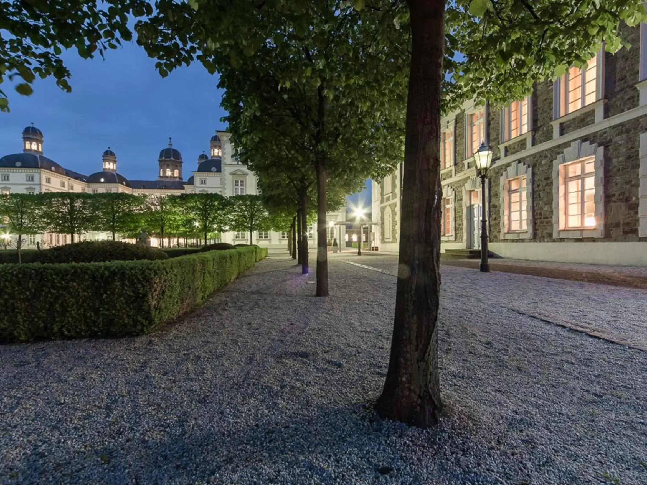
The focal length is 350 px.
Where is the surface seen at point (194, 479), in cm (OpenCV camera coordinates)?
(-65, 121, 178)

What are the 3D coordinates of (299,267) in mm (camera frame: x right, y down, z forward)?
(-999, 1061, 14566)

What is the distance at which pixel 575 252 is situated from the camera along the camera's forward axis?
1257cm

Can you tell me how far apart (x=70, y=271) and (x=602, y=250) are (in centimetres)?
1448

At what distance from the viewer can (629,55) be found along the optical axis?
34.8ft

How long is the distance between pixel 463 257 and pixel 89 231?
24.8 metres

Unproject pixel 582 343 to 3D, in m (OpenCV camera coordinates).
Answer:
(2.88, 1.12, 3.78)

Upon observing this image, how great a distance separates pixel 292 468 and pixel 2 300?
448 centimetres

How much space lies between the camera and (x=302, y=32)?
3.14 metres

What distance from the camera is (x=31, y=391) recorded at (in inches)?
114

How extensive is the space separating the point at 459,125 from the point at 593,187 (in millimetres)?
9464

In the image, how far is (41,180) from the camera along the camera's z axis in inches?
2723

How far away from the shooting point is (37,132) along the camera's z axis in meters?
79.9

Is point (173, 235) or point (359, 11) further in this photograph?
point (173, 235)

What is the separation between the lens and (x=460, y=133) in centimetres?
1980

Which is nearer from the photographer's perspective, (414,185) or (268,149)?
(414,185)

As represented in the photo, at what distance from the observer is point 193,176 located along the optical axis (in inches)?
2626

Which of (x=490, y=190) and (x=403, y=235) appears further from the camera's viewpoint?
(x=490, y=190)

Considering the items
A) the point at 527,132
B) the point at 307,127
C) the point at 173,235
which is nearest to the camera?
the point at 307,127

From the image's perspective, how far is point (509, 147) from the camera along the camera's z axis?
53.3ft

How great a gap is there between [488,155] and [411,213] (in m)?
9.80

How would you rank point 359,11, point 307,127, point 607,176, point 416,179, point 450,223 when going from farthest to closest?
point 450,223 > point 607,176 > point 307,127 > point 359,11 > point 416,179

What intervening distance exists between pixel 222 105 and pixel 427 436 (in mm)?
7498
